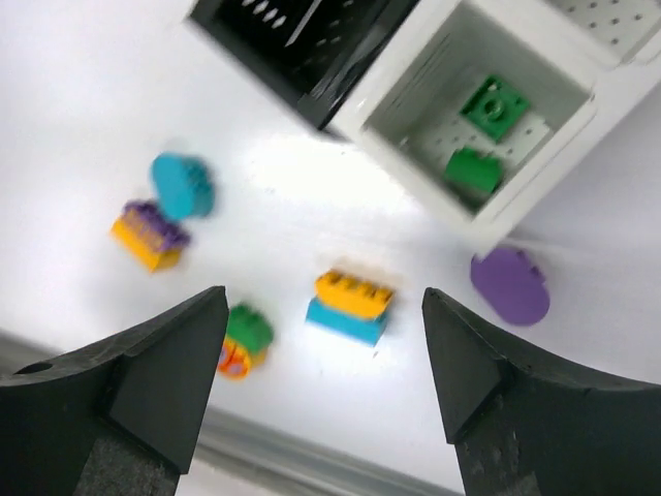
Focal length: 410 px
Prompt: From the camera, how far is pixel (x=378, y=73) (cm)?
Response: I'd estimate 20.3 cm.

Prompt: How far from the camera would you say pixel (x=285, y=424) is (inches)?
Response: 16.0 in.

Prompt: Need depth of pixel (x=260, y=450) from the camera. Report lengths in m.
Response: Pixel (x=260, y=450) sits about 0.430 m away.

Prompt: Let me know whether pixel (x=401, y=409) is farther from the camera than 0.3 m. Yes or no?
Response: Yes.

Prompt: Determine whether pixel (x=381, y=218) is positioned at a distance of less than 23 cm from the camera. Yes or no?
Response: No.

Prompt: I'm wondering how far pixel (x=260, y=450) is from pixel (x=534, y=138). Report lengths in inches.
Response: Around 15.5 in.

